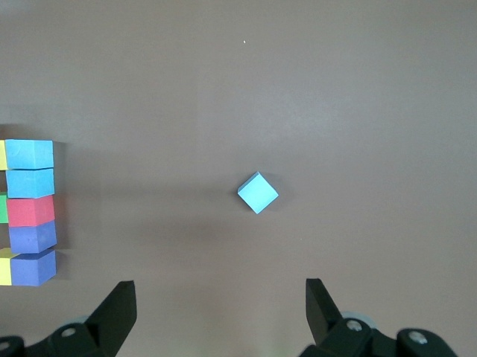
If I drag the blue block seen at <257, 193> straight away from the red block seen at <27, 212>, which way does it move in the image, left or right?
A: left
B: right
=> B: right
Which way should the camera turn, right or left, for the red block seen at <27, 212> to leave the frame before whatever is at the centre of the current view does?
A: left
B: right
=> B: right
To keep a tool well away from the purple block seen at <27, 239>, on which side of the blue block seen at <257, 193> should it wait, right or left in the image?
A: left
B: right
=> B: right
